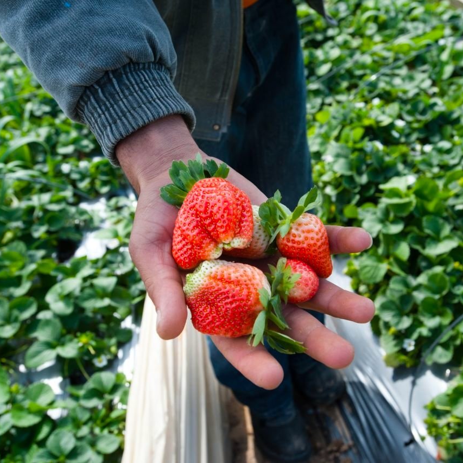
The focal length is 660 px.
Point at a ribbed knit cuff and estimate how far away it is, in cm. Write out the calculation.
Pixel: (130, 103)
Endpoints: (82, 119), (173, 86)
Size in pixels = √((173 - 82)² + (119 - 86)²) = 97 px
Actual size ≈ 8.5 cm
Depth = focal length × actual size / size in pixels = 660 × 8.5 / 97 = 57.8 cm
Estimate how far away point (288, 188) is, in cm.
82.2
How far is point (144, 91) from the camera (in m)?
0.57
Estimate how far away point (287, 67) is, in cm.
75.7
